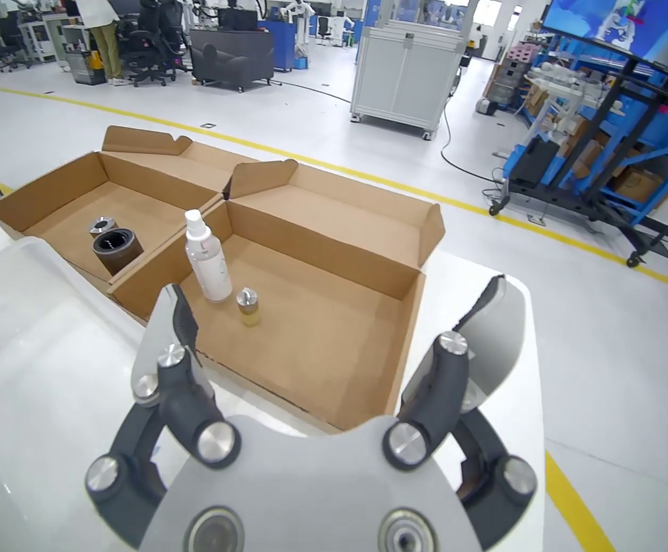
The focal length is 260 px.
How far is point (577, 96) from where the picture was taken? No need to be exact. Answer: Point (577, 96) sits about 1.4 metres away.
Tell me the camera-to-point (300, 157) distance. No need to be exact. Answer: Point (300, 157) sits about 1.9 metres away.
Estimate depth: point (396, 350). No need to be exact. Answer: It's about 0.3 metres away.
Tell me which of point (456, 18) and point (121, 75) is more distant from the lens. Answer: It would be point (121, 75).
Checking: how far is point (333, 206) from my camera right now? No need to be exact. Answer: Maybe 0.5 metres.
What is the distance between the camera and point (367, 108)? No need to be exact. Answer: 2.4 metres from the camera.
